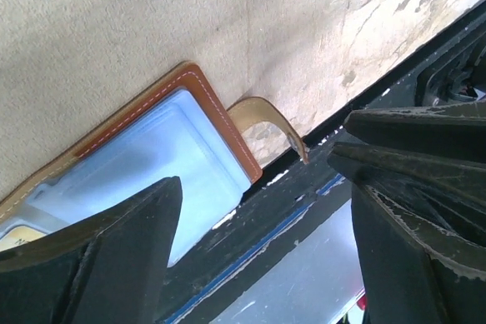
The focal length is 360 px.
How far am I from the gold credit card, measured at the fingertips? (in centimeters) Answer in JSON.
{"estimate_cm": 9.3}
